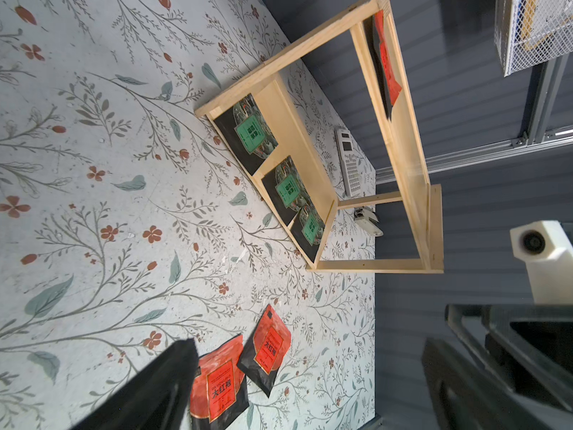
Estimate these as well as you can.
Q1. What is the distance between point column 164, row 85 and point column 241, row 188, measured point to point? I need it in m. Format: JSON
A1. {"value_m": 0.144}

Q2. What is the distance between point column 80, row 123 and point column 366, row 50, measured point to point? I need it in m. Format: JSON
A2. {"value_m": 0.252}

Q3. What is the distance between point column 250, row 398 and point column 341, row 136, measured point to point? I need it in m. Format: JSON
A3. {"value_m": 0.560}

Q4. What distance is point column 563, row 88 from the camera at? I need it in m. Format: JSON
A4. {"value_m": 0.490}

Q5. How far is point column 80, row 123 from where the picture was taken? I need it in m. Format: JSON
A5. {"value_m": 0.226}

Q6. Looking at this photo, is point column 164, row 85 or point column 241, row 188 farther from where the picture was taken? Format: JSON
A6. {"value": "point column 241, row 188"}

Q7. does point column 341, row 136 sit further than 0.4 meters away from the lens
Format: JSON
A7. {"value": true}

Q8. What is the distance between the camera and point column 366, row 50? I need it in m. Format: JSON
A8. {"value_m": 0.191}

